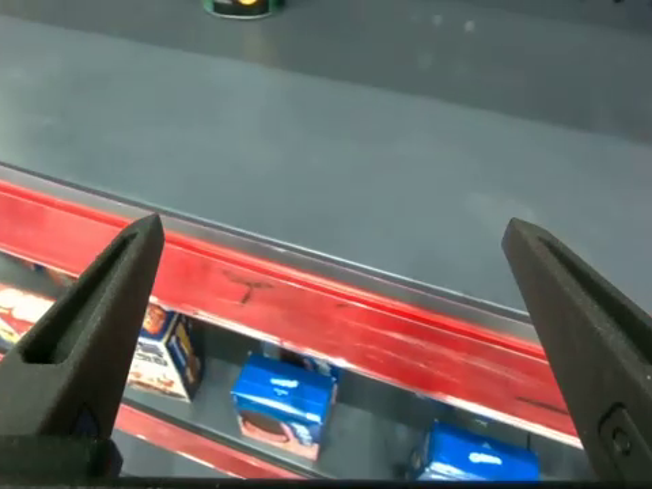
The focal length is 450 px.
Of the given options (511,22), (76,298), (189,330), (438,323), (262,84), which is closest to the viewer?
(76,298)

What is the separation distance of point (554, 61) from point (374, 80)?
5.31 inches

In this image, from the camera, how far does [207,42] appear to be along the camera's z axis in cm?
31.4

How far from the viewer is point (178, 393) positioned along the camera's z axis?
52.9 centimetres

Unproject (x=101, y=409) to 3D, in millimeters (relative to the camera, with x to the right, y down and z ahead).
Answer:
(-43, 31, 82)

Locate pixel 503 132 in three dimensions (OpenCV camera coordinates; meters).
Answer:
(0.103, -0.065, 0.262)

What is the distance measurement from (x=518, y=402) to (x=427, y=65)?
223mm

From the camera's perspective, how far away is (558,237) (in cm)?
21.2

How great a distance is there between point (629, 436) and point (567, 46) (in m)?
0.34

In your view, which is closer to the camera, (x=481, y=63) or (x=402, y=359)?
(x=402, y=359)

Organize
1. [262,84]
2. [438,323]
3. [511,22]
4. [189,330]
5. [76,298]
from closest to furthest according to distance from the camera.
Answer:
[76,298], [438,323], [262,84], [511,22], [189,330]

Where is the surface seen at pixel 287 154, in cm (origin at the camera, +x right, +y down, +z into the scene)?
(-2.1, -4.9, 24.1)

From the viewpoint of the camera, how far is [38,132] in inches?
9.58

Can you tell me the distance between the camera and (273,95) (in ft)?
0.91

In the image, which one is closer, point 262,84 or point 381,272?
point 381,272

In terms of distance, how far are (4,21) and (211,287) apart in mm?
297

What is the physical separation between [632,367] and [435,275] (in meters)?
0.12

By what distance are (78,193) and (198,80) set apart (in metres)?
0.12

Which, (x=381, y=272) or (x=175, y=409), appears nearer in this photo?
(x=381, y=272)

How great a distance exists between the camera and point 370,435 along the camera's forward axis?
0.55 metres

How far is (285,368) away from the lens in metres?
0.45

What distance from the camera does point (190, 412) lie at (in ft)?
1.77

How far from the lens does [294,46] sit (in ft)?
1.04
